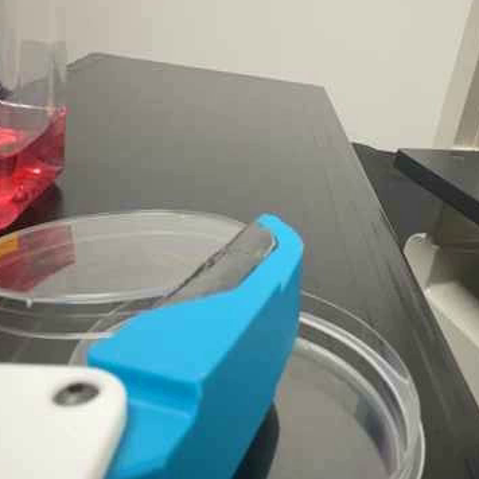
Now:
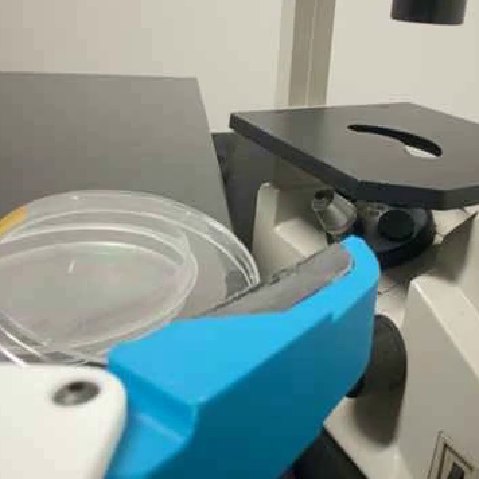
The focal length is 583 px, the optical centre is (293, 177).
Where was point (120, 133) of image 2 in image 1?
[261, 154]
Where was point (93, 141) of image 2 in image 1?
[234, 162]
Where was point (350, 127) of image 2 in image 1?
out of view
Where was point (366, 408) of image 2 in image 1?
out of view
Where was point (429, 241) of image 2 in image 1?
out of view
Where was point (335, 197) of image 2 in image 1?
out of view
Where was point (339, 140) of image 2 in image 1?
out of view
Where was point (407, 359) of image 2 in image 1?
out of view
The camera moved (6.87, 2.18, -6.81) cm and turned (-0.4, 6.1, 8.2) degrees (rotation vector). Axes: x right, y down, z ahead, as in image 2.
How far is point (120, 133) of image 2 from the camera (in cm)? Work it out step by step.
Same point in image 1: (261, 154)
Lens distortion: small
With the camera's turn undone = (261, 154) rotated by (0.4, -6.1, -8.2) degrees = (195, 159)
Parallax in x = 195 - 120 = 75 px
Pixels from centre = 195 - 293 = -98 px
Depth = (focal length * move right - pixels from centre * move ahead) / parallax = (583 * 6.87 - (-98) * (-6.81)) / 75 = (4005.21 - 667.38) / 75 = 3337.83 / 75 = 44.5 cm
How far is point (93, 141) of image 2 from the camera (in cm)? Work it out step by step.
Same point in image 1: (234, 162)
Lens distortion: small
With the camera's turn undone = (234, 162) rotated by (0.4, -6.1, -8.2) degrees = (169, 171)
Parallax in x = 169 - 93 = 76 px
Pixels from centre = 169 - 293 = -124 px
Depth = (focal length * move right - pixels from centre * move ahead) / parallax = (583 * 6.87 - (-124) * (-6.81)) / 76 = (4005.21 - 844.44) / 76 = 3160.77 / 76 = 41.6 cm
